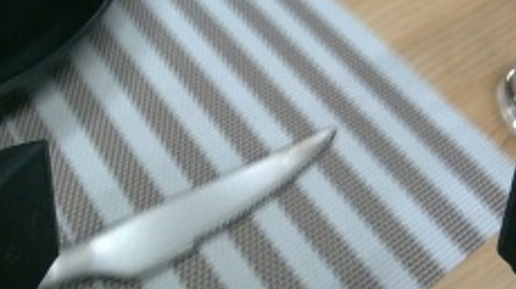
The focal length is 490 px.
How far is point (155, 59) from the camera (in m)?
0.216
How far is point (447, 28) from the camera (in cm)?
24.2
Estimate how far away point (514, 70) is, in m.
0.208
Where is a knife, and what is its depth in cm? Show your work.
Pixel: (194, 216)
Endpoints: (179, 196), (201, 245)
Size in the image = √((201 − 179)² + (245 − 196)²) = 54 px
Real size ≈ 1.9 cm
Distance from the camera = focal length × real size / size in the image = 490 × 1.9 / 54 = 17.2 cm
